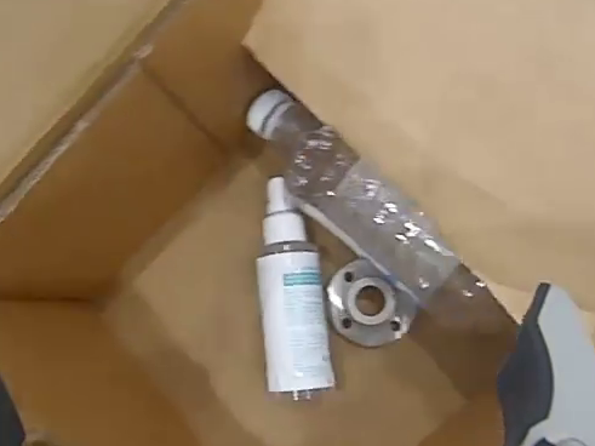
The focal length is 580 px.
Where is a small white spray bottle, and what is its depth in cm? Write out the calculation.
Position in the image: (293, 307)
Endpoints: (276, 176), (302, 396)
Size in the image = sqrt((302 - 276)^2 + (396 - 176)^2) = 222 px
Actual size ≈ 13.5 cm
Distance from the camera = focal length * actual size / size in the image = 580 * 13.5 / 222 = 35.3 cm
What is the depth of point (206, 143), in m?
0.36
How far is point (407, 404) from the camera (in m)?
0.36
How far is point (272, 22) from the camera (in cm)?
28.8
